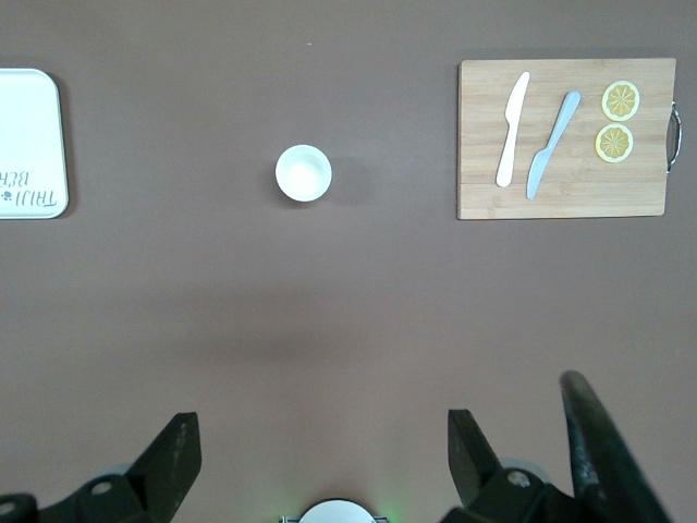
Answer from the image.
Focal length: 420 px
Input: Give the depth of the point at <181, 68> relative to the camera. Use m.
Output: 0.633 metres
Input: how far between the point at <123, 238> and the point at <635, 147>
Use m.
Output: 0.823 metres
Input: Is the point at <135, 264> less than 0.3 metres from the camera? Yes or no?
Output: No
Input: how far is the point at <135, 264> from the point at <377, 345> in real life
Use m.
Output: 0.411 metres
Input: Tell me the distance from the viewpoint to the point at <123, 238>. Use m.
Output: 0.664 metres
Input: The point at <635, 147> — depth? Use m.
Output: 0.661 metres
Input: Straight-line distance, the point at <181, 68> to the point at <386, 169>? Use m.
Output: 0.347 metres
